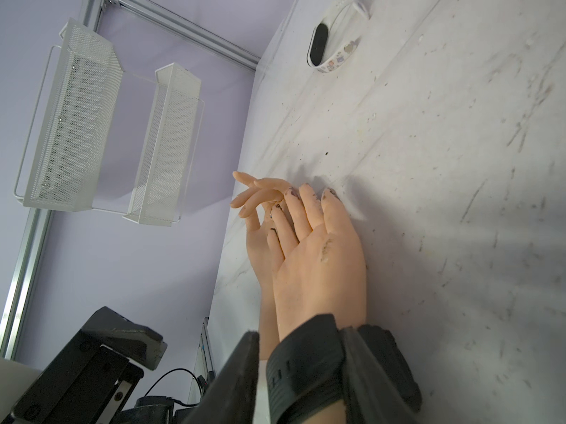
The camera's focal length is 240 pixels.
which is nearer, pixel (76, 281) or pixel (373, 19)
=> pixel (373, 19)
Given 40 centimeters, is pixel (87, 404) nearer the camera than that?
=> Yes
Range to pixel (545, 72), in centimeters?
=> 9.2
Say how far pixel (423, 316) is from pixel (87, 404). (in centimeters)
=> 25.4
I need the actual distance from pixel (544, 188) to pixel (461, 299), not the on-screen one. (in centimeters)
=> 5.4
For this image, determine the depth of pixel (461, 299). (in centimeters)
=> 10.8
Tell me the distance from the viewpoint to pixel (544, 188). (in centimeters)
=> 8.7
